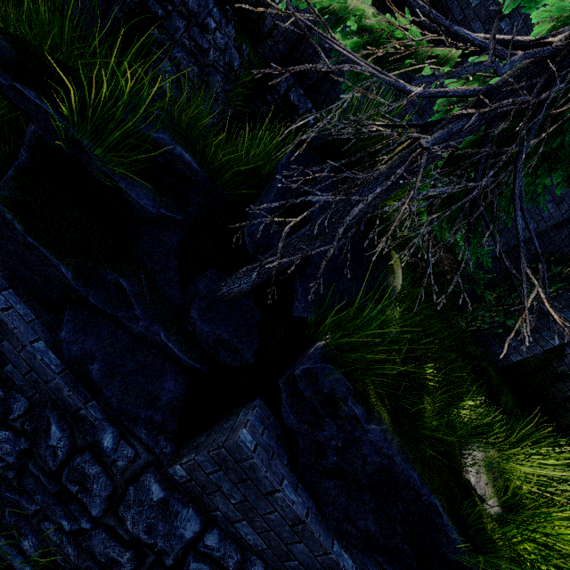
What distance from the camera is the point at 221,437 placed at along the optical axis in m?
2.50

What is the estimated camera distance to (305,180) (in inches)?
129

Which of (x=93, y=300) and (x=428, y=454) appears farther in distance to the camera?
(x=428, y=454)

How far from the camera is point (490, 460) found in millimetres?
3736

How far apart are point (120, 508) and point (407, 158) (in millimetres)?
3893

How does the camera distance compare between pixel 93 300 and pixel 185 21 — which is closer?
pixel 93 300

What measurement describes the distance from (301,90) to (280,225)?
257 inches

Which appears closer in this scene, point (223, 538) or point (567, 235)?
point (223, 538)

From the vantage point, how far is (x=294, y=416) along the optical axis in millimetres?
2434

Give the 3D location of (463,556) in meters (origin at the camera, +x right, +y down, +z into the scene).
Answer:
(1.50, 2.28, 2.40)

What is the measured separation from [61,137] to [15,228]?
0.95m

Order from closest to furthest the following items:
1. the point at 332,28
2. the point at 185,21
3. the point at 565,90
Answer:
1. the point at 332,28
2. the point at 565,90
3. the point at 185,21

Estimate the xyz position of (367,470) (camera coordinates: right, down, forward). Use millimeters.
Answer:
(733, 1652, 2535)

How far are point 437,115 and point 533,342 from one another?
5.80 m

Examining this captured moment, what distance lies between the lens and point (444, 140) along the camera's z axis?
2125 millimetres

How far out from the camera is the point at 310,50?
7.56m

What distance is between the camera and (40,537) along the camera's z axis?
2.83 metres

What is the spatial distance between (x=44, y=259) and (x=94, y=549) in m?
2.69

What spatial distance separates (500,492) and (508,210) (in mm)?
3418

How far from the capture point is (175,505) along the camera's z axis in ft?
8.59

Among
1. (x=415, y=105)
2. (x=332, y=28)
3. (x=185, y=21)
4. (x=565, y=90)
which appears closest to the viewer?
(x=332, y=28)

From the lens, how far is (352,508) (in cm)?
258

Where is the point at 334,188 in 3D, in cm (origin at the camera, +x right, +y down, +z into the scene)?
(54, -105, 311)
